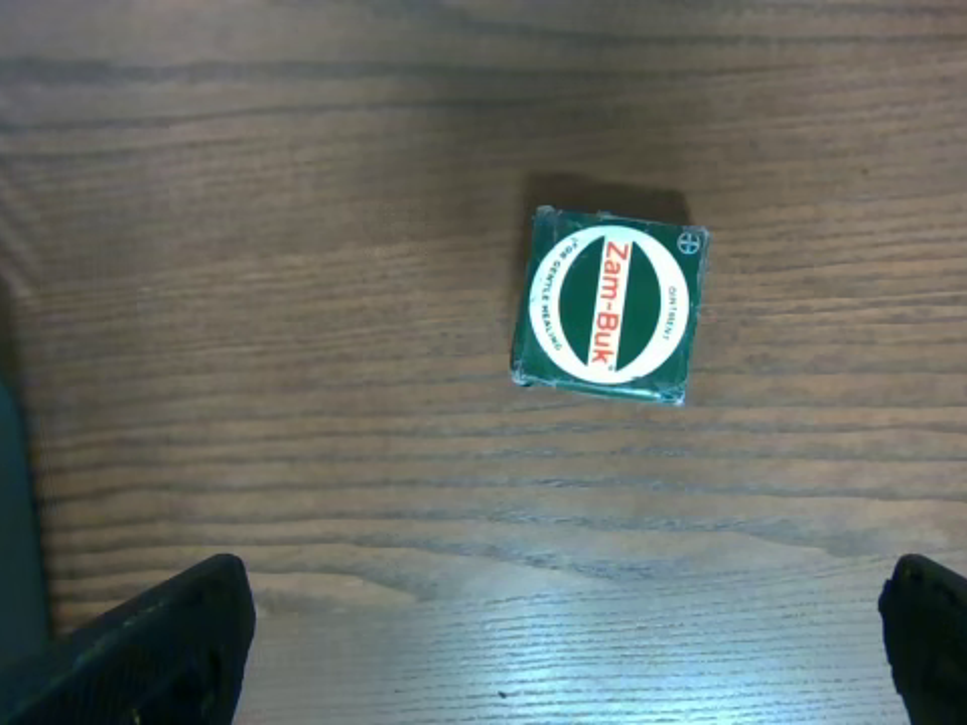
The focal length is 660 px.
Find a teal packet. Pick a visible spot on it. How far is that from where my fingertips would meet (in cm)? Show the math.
Where the fingertips would meet: at (554, 594), depth ≈ 9.5 cm
Teal packet: at (607, 323), depth ≈ 23.0 cm
Forward = object depth - fingertip depth = 23.0 - 9.5 = 13.5 cm
Right of the fingertips ≈ 1.7 cm
Down from the fingertips ≈ -4.8 cm
Straight-line distance = sqrt(forward^2 + right^2 + down^2) = sqrt(13.5^2 + 1.7^2 + (-4.8)^2) = 14.4 cm
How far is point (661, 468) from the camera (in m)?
0.254
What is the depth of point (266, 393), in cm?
26.2
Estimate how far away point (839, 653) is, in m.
0.249
